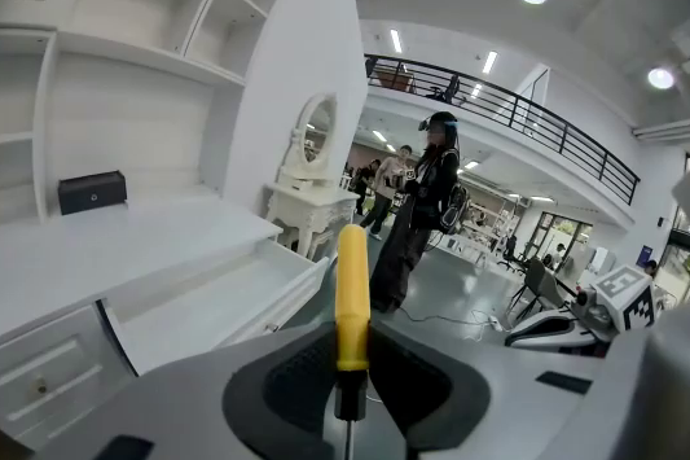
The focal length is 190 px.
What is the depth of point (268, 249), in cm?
69.2
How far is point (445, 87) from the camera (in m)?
3.41
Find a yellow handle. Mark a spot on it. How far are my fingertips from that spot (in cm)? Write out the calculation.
Where the fingertips would meet: at (368, 316), depth ≈ 11.0 cm
Yellow handle: at (351, 276), depth ≈ 11.8 cm
Ahead = object depth - fingertip depth = 11.8 - 11.0 = 0.8 cm
Right of the fingertips ≈ -1.0 cm
Down from the fingertips ≈ -2.3 cm
Distance = sqrt(ahead^2 + right^2 + down^2) = sqrt(0.8^2 + (-1.0)^2 + (-2.3)^2) = 2.6 cm
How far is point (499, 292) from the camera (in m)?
2.75
